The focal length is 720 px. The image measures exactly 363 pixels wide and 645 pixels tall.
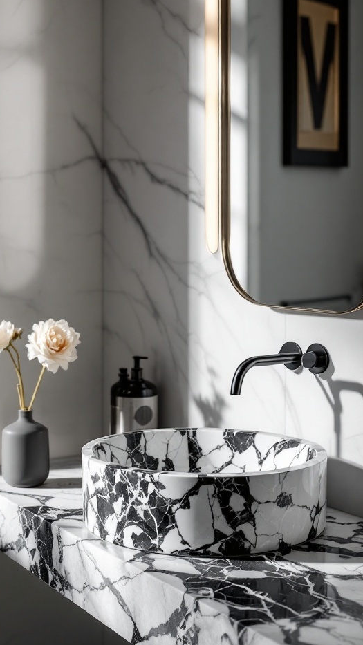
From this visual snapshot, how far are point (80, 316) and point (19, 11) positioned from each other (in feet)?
2.49

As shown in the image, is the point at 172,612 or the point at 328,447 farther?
the point at 328,447

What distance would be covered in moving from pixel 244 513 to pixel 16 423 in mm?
640

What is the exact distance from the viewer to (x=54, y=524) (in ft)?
4.06

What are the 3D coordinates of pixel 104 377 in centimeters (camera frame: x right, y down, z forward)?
(-21, 15, 192)

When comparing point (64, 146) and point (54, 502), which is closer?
point (54, 502)

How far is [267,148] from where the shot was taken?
4.59ft

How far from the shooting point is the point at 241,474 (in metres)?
1.07

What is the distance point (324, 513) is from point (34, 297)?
931 mm

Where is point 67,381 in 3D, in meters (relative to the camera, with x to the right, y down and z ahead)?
(-0.29, 0.15, 1.85)

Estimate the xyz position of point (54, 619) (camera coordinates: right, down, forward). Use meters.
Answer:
(-0.32, 0.74, 1.80)

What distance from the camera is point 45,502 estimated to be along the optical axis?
1.38m

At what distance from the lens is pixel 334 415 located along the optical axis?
1.31 m

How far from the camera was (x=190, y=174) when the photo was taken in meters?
1.61

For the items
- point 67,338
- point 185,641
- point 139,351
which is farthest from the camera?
point 139,351

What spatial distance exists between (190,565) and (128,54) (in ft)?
4.16

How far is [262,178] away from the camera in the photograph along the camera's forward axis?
142 cm

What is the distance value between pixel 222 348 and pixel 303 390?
0.25 metres

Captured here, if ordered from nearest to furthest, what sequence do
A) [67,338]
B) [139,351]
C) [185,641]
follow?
[185,641]
[67,338]
[139,351]

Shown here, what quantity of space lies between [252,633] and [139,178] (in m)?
1.19

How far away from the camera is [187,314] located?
1651mm

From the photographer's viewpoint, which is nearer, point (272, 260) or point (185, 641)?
point (185, 641)

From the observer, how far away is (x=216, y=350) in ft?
5.16
